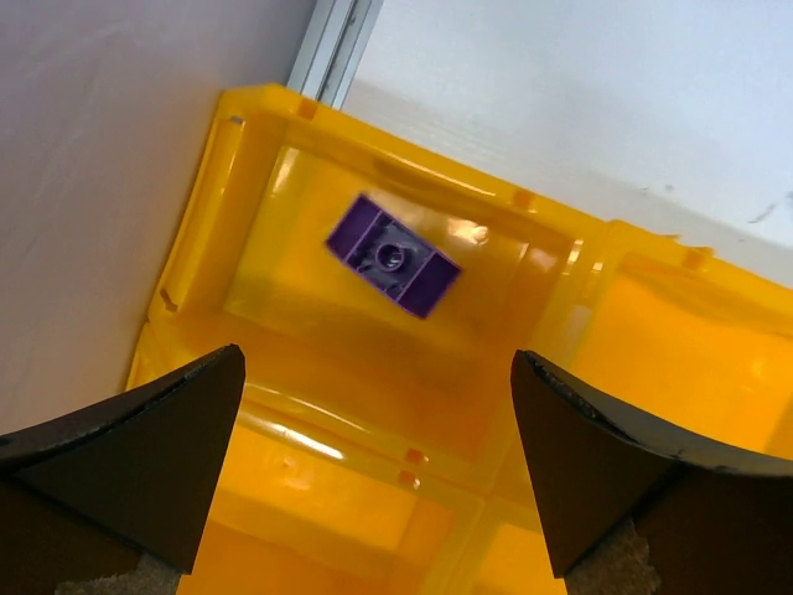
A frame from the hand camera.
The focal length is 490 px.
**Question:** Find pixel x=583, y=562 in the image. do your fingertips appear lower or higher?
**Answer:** Higher

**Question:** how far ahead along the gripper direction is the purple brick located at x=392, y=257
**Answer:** 7.7 cm

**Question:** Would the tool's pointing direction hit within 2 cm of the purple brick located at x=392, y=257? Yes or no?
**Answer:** No

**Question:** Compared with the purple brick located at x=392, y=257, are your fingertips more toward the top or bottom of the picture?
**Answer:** Bottom

